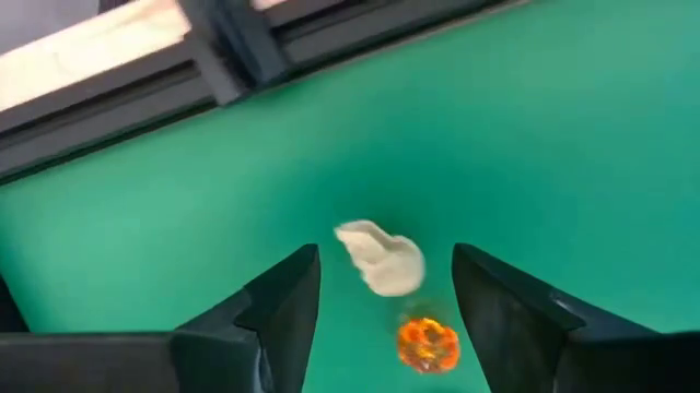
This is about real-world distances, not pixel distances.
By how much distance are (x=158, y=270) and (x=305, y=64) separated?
8.6 centimetres

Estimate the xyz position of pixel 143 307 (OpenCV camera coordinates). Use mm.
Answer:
(-74, 38, 125)

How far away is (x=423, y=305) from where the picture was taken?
0.126 m

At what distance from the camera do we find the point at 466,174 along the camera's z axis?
0.389 ft

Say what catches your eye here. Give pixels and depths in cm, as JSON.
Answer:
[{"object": "orange pumpkin", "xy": [426, 343], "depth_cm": 12.4}, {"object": "small white skull", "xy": [381, 259], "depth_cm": 11.5}, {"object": "table rail", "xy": [236, 44], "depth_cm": 9.0}]

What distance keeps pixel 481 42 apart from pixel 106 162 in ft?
0.421

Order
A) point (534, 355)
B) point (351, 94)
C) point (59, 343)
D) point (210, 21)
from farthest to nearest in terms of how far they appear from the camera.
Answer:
point (351, 94), point (210, 21), point (534, 355), point (59, 343)

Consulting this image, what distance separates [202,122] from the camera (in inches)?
4.51

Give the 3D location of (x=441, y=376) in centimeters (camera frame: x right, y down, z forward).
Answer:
(3.2, 6.5, 13.0)

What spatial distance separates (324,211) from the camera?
120mm

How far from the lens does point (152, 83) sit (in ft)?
0.319

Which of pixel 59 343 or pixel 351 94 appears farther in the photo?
pixel 351 94

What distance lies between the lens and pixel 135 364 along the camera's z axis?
36mm

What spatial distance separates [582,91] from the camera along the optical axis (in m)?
0.115

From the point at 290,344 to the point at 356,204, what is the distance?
0.055m

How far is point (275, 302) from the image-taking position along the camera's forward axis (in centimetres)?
6.9

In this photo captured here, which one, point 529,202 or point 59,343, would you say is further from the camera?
point 529,202

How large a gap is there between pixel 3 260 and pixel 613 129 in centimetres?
21.3
